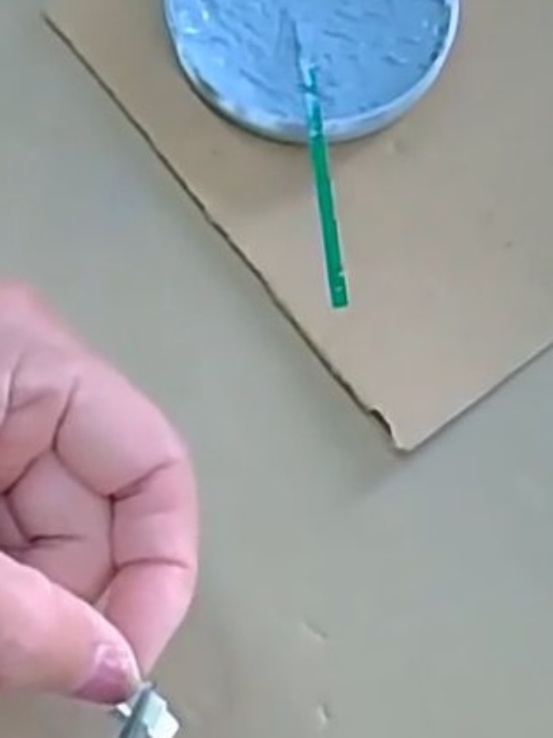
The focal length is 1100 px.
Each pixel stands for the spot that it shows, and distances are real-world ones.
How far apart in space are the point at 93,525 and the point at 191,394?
4.13 inches

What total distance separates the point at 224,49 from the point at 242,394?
0.417ft

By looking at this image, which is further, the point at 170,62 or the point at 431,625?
the point at 170,62

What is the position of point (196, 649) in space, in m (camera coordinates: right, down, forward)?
(-0.024, 0.083, 0.330)

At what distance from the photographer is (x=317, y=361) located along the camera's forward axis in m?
0.356

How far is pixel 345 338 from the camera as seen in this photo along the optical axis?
36.0 cm

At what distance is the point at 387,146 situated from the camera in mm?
378

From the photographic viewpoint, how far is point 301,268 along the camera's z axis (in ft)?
1.194

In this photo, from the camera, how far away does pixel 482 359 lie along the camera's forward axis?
1.187 feet

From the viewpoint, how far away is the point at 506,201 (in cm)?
37.7

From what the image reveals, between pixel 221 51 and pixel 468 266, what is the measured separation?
0.380 ft

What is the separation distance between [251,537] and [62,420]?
0.115 metres

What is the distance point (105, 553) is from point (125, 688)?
0.099ft

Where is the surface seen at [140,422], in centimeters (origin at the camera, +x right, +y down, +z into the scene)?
(-2.9, 1.1, 23.8)

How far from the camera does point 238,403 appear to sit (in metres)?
0.346

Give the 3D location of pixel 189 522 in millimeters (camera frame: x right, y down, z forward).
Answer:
(-19, 33, 243)

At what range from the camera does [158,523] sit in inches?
9.46

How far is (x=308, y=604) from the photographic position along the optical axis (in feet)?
1.111

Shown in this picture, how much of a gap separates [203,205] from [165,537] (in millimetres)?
158
